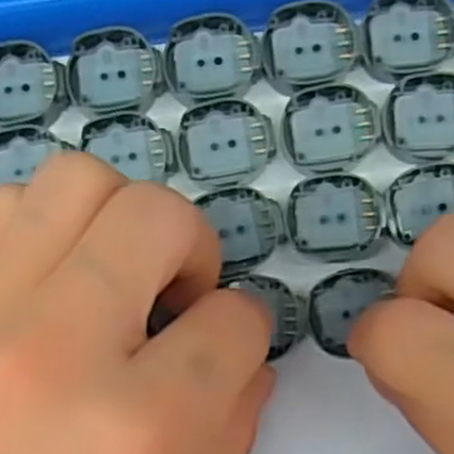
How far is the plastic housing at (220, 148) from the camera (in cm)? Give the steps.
Edge pixels: (178, 143), (273, 143)
Real size ≈ 2.9 cm
Size in the image = 273 - 178 = 95 px
Focal length ≈ 790 px
Distance from the camera = focal length * real size / size in the image = 790 * 2.9 / 95 = 24.1 cm
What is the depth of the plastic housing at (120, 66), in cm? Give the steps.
Edge pixels: (68, 72), (160, 72)
Real size ≈ 2.8 cm
Size in the image = 160 - 68 = 92 px
Distance from the camera = focal length * real size / size in the image = 790 * 2.8 / 92 = 24.0 cm
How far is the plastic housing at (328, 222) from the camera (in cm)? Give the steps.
Edge pixels: (286, 218), (383, 218)
Real size ≈ 2.8 cm
Size in the image = 383 - 286 = 97 px
Distance from the camera = focal length * real size / size in the image = 790 * 2.8 / 97 = 22.8 cm
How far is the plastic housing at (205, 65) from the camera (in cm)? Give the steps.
Edge pixels: (164, 60), (258, 61)
Real size ≈ 2.8 cm
Size in the image = sqrt((258 - 164)^2 + (61 - 60)^2) = 94 px
Distance from the camera = focal length * real size / size in the image = 790 * 2.8 / 94 = 23.5 cm
